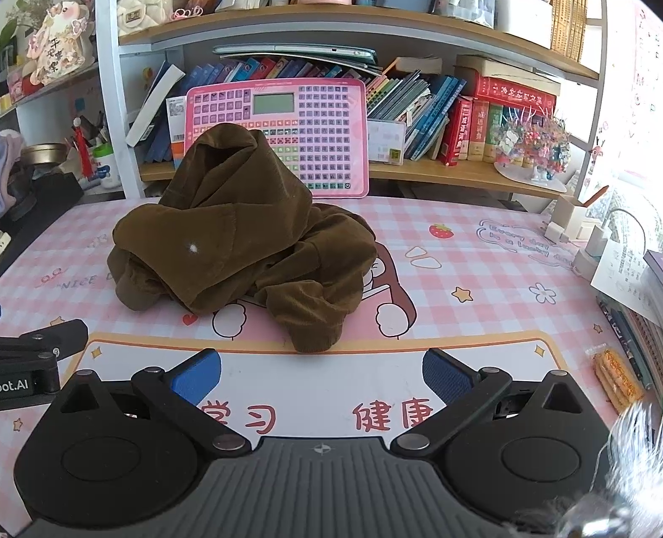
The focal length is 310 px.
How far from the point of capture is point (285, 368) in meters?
0.254

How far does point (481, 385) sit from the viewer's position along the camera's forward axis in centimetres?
7.8

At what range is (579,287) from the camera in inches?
13.82

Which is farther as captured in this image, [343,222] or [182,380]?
[343,222]

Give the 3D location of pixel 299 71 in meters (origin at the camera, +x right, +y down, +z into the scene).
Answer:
(-0.053, -0.348, 0.472)

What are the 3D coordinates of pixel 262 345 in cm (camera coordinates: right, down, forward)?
(-6.2, 6.9, 27.2)

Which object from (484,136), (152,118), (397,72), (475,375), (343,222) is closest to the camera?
(475,375)

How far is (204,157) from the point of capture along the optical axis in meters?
0.306

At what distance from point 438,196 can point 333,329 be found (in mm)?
417

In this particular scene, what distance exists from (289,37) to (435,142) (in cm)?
36.3

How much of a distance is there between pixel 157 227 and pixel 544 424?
308 mm

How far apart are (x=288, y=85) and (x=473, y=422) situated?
540mm

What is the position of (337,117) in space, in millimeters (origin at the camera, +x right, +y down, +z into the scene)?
(12, -253, 482)

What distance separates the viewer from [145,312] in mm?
295

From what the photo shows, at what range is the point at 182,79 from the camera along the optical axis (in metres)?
0.468

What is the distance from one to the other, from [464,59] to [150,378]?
2.357 ft

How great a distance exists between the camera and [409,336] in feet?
0.937

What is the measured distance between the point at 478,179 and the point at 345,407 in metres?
0.497

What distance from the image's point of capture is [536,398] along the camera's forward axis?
0.065m

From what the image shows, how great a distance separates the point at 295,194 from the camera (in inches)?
11.98

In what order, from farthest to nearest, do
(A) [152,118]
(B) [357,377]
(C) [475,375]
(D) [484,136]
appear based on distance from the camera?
(D) [484,136], (A) [152,118], (B) [357,377], (C) [475,375]

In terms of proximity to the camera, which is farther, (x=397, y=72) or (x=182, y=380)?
(x=397, y=72)

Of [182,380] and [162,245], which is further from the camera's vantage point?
[162,245]
